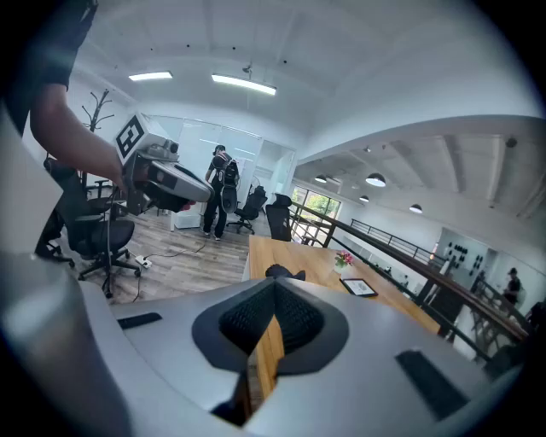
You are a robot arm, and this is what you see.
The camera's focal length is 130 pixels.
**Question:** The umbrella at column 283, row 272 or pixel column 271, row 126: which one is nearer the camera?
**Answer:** The umbrella at column 283, row 272 sits closer.

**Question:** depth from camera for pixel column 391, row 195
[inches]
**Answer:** Roughly 172.9 in.

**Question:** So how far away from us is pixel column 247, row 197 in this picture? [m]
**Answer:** 3.352 m or so.

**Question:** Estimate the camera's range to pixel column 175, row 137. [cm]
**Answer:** The depth is 250.7 cm.

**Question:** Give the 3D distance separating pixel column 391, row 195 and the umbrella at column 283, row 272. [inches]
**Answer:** I get 254.3 in.

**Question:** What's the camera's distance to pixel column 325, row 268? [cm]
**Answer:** Looks like 73.5 cm.

